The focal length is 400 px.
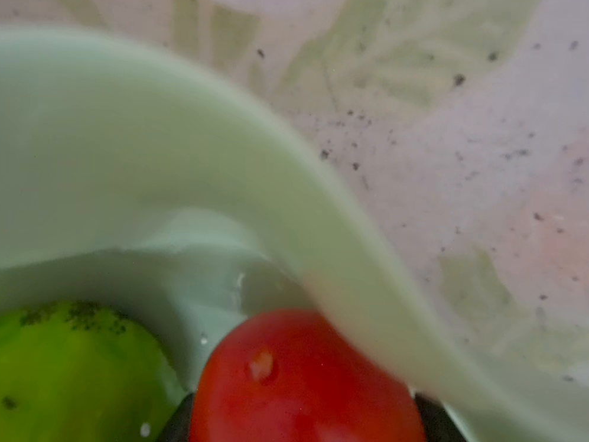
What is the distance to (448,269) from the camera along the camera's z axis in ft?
0.338

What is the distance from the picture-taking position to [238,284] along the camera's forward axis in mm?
107

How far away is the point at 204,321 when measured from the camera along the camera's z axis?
0.372 feet

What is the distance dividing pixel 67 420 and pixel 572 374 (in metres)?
0.129

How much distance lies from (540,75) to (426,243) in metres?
0.044

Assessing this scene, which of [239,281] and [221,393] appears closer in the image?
[221,393]

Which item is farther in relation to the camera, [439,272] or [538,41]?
[439,272]

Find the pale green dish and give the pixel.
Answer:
(0,156)

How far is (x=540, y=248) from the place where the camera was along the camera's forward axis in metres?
0.097

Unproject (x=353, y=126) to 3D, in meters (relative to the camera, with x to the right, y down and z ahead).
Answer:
(0.014, -0.020, 0.089)

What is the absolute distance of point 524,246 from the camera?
0.097 metres

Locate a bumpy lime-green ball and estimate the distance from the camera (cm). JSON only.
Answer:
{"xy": [0, 415], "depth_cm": 8.3}

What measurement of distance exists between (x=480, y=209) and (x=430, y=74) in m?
0.033

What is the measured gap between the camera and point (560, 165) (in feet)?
0.284

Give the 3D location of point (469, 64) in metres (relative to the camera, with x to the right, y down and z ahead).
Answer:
(0.037, -0.031, 0.080)

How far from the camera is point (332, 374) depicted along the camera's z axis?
0.072m

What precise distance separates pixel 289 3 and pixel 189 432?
0.080 meters

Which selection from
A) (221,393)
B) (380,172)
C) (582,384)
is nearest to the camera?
(221,393)

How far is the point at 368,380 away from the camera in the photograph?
0.074m
